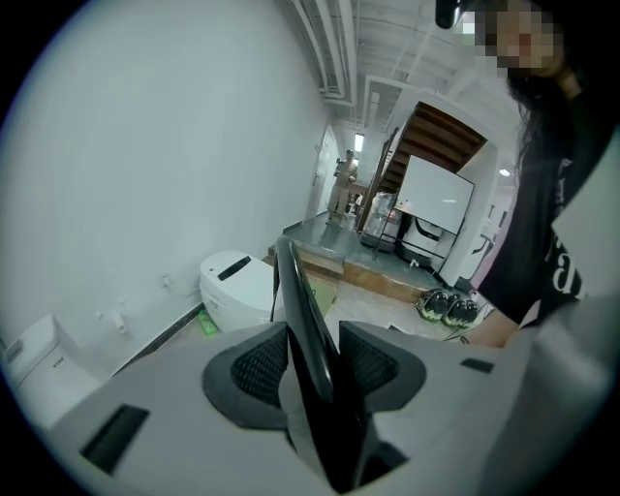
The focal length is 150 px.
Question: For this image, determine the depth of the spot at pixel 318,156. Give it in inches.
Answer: Approximately 100.3 in.

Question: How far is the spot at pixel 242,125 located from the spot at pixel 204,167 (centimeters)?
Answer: Approximately 43.7 cm.

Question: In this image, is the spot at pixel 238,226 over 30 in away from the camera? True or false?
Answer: True.

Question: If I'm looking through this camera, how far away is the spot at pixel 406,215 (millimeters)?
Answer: Approximately 2573 mm.

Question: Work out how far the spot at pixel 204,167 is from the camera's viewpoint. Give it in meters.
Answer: Approximately 0.694 m.

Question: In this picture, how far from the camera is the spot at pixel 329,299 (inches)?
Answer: Approximately 60.9 in.

